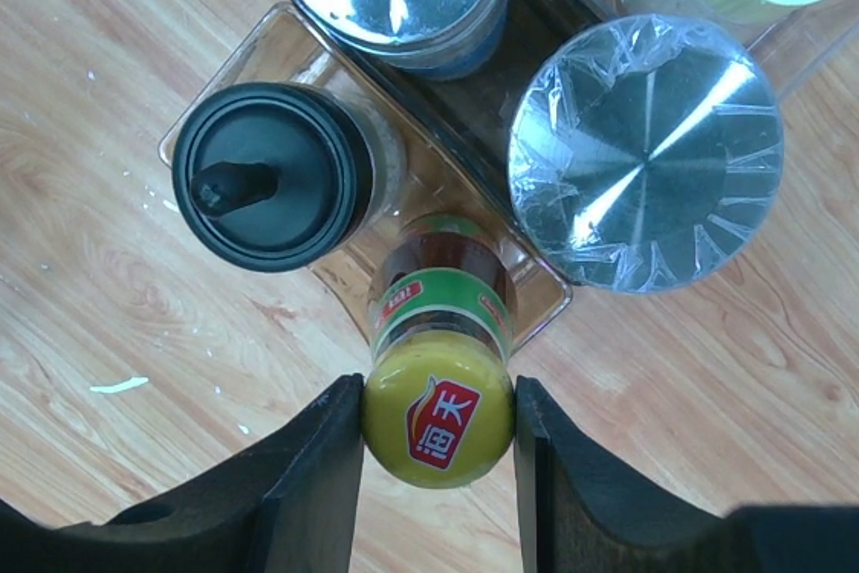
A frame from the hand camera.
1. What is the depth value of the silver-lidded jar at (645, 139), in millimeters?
160 mm
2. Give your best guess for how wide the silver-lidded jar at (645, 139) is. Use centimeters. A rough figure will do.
7 cm
